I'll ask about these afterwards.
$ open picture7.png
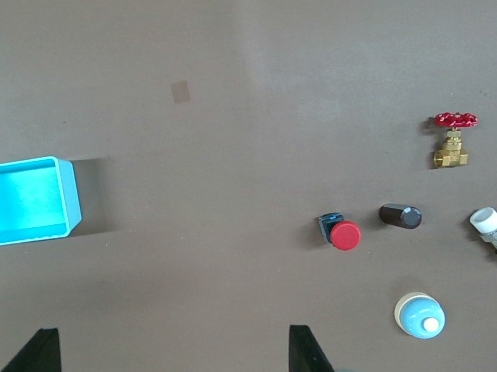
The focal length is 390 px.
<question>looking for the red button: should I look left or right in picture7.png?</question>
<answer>Right</answer>
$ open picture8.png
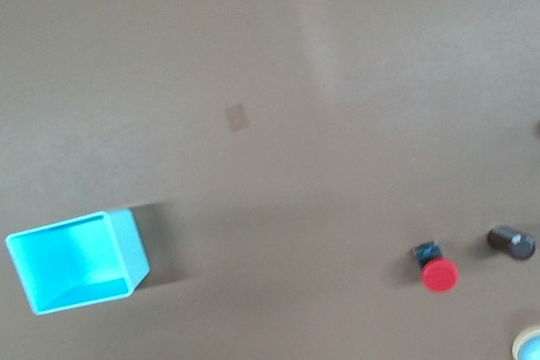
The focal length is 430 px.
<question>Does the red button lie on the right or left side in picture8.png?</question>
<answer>Right</answer>
